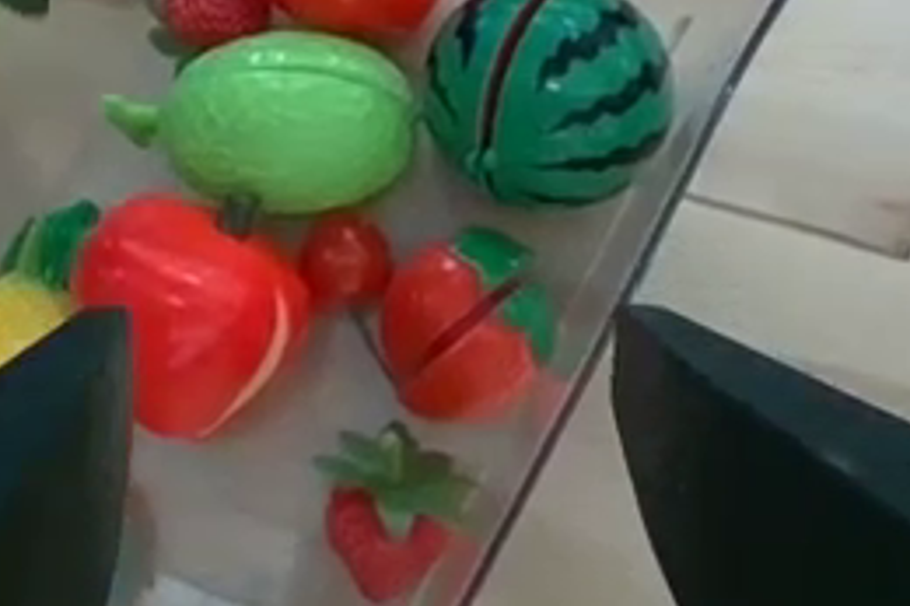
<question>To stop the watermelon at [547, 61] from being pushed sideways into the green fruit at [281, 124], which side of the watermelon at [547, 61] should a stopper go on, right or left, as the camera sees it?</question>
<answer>Left.</answer>
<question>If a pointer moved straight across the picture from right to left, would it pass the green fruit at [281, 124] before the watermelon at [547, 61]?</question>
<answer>No.</answer>
